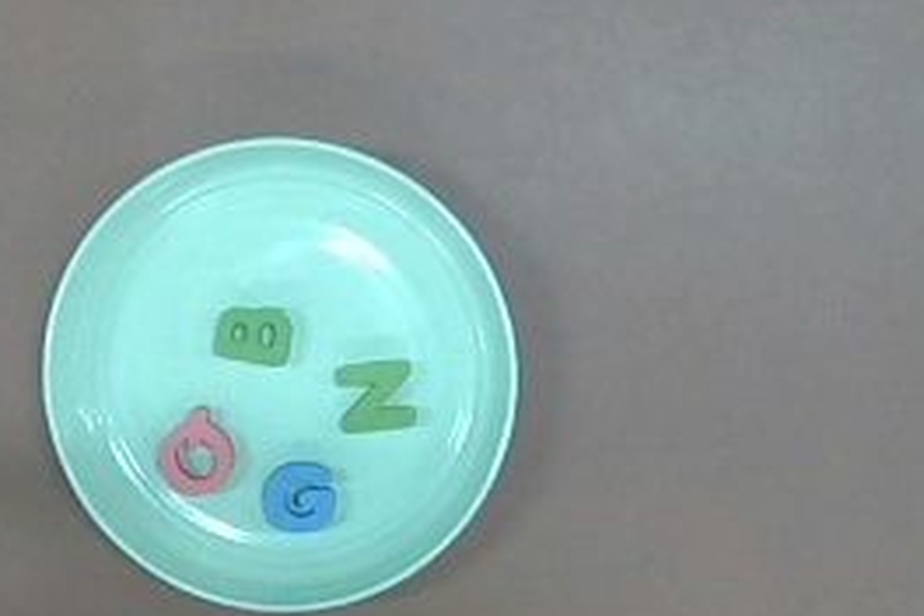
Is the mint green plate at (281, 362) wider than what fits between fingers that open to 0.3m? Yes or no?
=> No
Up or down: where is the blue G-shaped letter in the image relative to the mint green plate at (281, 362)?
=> Down
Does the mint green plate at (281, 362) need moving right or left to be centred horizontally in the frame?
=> Right
